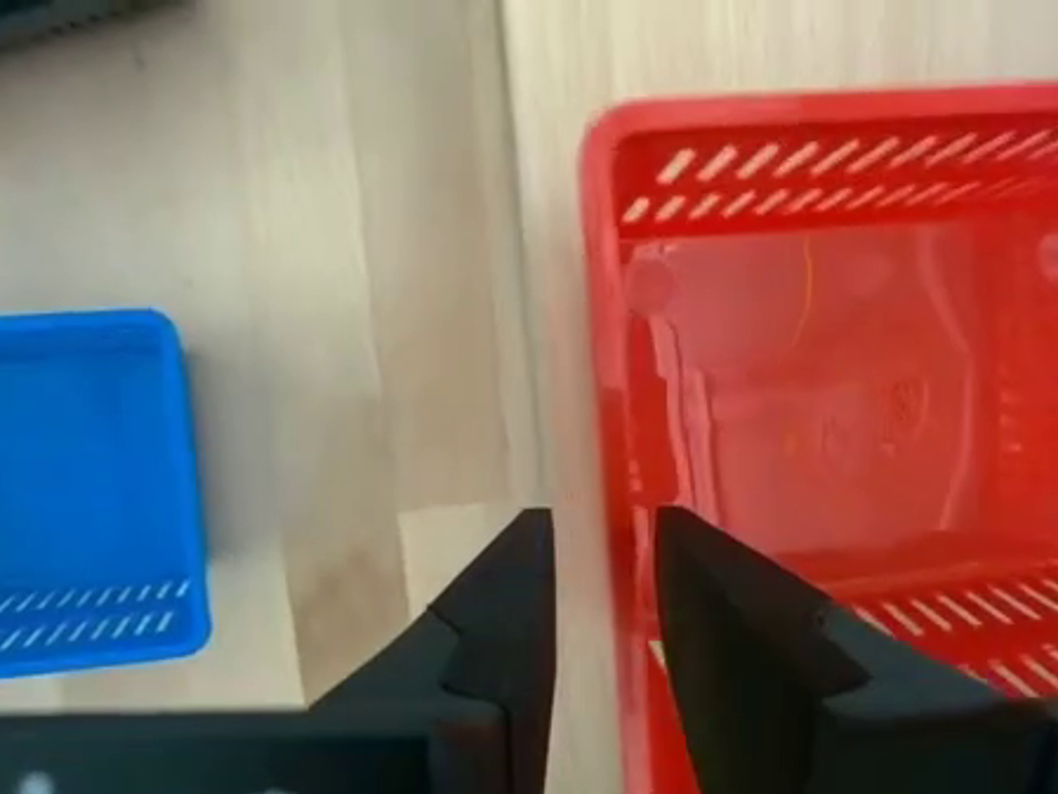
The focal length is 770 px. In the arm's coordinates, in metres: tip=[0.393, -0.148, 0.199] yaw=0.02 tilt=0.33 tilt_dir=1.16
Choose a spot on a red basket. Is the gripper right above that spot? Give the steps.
Red basket: pixel (913, 448)
Going straight down, the gripper lands at: (489, 441)
Error right in the picture ≈ 0.132 m
Error up in the picture ≈ 0.003 m
Picture right, in the arm's axes = (cos(yaw), sin(yaw)) = (cos(0.02), sin(0.02)) = (1.000, 0.020)
Picture up, in the arm's axes = (-sin(yaw), cos(yaw)) = (-0.020, 1.000)
Move = error right × picture right + error up × picture up = 0.132 × (1.000, 0.020) + 0.003 × (-0.020, 1.000) = (0.132, 0.006) m
New position = tip + move = (0.393, -0.148) + (0.132, 0.006) = (0.525, -0.142) m
Length of the move = √(0.132² + 0.006²) = 0.132 m
Lined up (within 0.02 m)? 0.132 ≥ 0.02, so no
